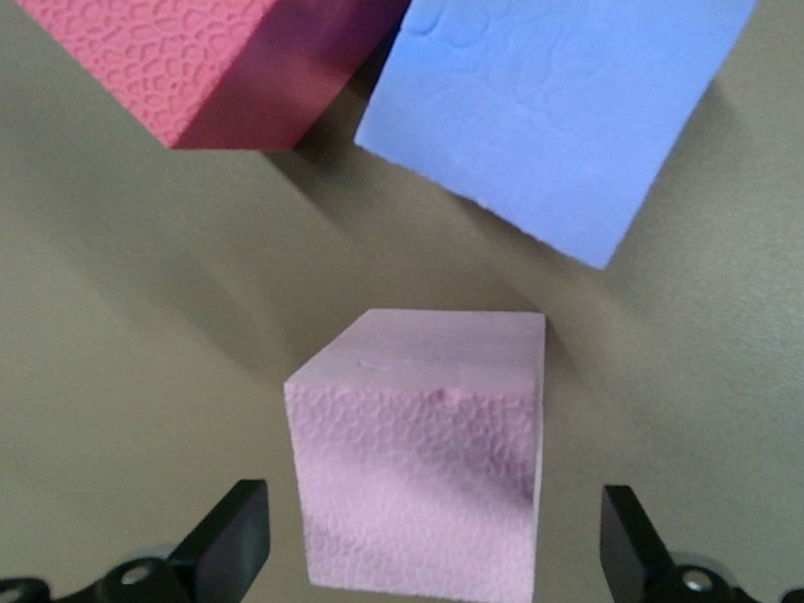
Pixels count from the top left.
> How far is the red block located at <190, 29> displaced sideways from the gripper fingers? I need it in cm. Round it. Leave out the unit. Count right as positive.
-5
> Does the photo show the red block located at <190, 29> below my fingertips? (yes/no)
no
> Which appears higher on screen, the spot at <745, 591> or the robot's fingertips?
the robot's fingertips
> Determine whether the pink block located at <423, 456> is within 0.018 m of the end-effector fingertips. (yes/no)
no
